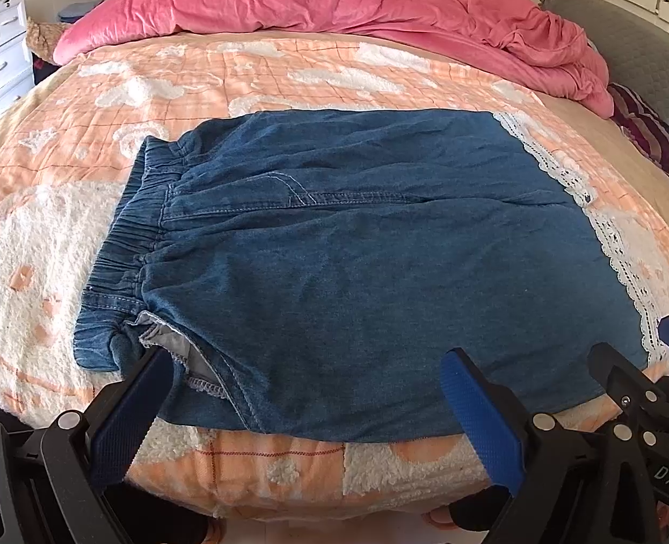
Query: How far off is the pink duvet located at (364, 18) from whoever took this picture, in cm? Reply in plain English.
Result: Looks like 66.6 centimetres.
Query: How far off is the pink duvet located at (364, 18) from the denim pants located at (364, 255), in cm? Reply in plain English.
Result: Approximately 78.5 centimetres.
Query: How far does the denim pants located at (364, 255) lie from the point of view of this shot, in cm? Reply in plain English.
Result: 21.7 centimetres.
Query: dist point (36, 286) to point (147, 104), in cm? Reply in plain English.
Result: Straight line: 27.6 centimetres.
